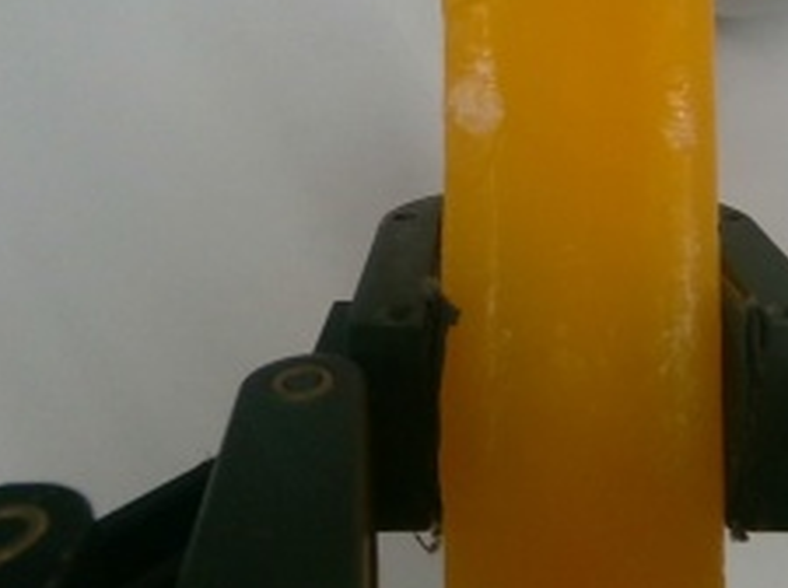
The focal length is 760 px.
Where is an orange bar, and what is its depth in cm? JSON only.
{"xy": [583, 456], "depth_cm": 7.8}
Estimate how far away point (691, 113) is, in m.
0.08
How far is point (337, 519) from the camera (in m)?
0.05
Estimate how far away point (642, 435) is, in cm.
7.8
